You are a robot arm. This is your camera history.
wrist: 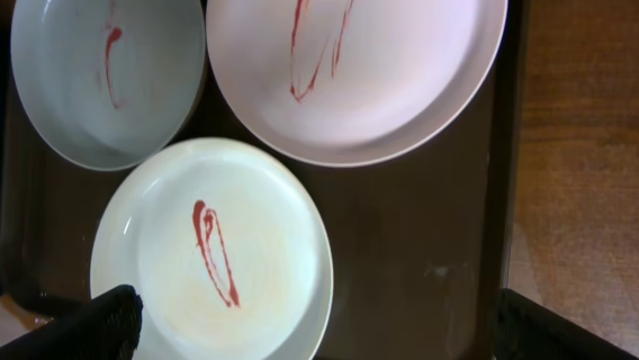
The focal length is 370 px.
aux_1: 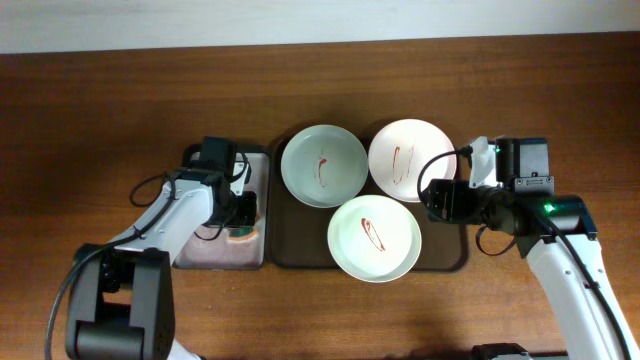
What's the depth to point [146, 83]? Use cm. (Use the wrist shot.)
29.0 cm
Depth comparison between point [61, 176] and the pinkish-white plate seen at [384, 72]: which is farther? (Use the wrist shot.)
point [61, 176]
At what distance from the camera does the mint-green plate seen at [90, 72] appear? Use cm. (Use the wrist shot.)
30.4 cm
